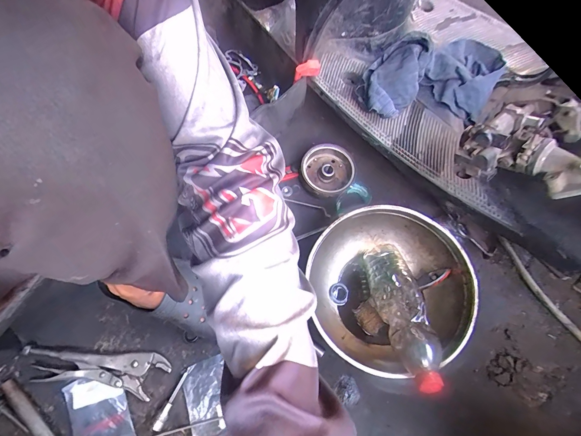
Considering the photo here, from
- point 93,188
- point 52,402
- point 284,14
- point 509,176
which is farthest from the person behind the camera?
point 284,14

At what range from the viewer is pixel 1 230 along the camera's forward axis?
0.15 m

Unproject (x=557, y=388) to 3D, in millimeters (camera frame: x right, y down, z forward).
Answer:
(418, 267, 474)

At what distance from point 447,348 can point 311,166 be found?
0.40m

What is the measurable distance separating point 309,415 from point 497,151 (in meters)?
0.36

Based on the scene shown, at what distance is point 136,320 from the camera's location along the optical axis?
0.54m

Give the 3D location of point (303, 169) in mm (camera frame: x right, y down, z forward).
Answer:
(27, -99, 614)

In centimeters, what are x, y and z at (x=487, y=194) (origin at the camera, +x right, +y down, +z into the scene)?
(30.8, -3.6, 47.3)

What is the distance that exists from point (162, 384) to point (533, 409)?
1.942ft

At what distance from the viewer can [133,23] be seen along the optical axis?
0.19 metres

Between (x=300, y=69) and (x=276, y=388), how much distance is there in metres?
0.52

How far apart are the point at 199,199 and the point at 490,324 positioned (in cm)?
52.7

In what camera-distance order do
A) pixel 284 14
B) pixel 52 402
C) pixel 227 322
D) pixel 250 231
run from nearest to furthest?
pixel 227 322 < pixel 250 231 < pixel 52 402 < pixel 284 14

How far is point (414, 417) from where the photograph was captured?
1.553 feet

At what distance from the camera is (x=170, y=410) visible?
0.49 m

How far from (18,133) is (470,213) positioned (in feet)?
1.78

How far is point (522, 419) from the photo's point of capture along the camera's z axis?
1.521ft

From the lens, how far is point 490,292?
543 mm

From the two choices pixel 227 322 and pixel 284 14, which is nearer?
pixel 227 322

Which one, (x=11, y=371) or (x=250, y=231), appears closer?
(x=250, y=231)

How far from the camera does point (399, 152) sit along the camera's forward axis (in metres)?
0.51

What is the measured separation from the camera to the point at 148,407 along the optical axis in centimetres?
49.8
